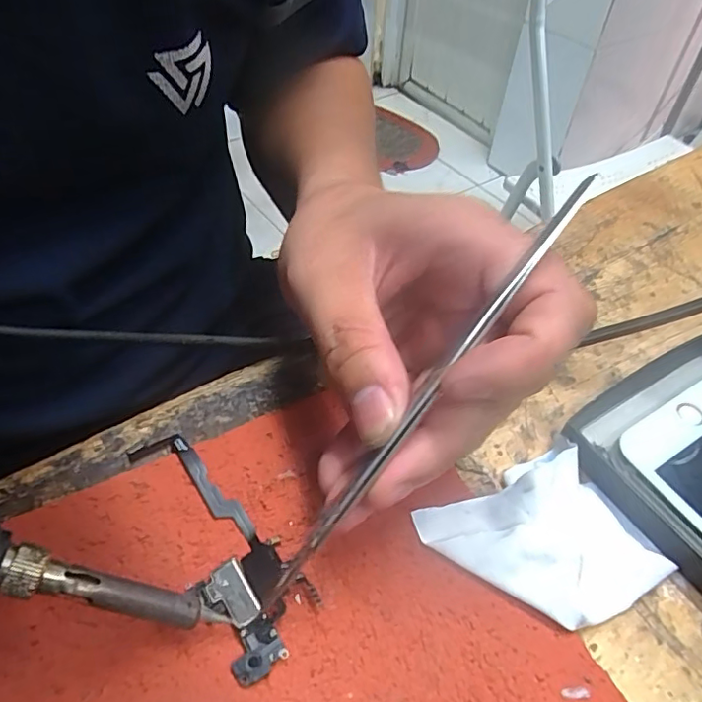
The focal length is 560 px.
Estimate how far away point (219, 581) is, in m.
0.185
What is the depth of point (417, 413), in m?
0.158
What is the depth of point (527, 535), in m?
0.178
